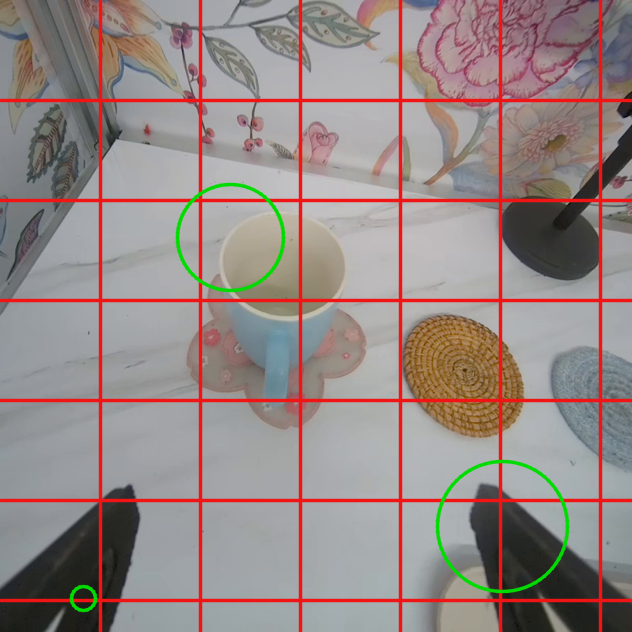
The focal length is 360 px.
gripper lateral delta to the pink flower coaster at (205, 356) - left: 8.2 cm
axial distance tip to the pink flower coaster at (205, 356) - 19.0 cm
